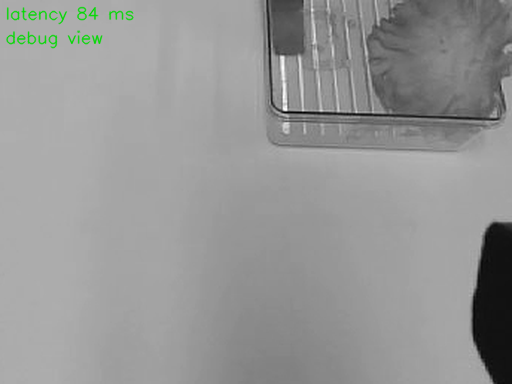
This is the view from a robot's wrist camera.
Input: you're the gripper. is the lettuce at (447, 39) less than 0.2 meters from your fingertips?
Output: No.
